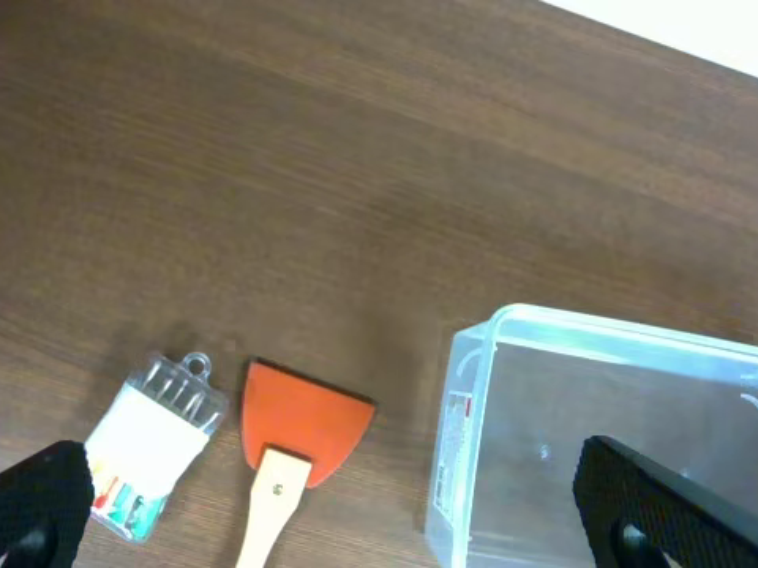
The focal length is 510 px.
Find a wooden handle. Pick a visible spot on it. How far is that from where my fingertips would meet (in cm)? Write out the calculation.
Where the fingertips would meet: at (333, 466), depth: about 9.5 cm
Wooden handle: at (278, 486), depth: about 35.5 cm
Forward = object depth - fingertip depth = 35.5 - 9.5 = 26.0 cm
Right of the fingertips: about -4.0 cm
Down from the fingertips: about 10.6 cm
Straight-line distance = sqrt(forward^2 + right^2 + down^2) = sqrt(26.0^2 + (-4.0)^2 + 10.6^2) = 28.4 cm
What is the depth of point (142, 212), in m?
0.388
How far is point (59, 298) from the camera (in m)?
0.371
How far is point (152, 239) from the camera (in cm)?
38.6
